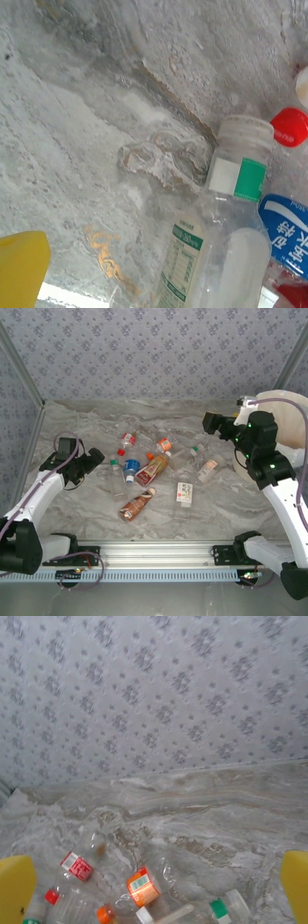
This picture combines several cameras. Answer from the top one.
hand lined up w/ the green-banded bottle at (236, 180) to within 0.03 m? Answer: No.
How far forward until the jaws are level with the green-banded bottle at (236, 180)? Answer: 8.2 cm.
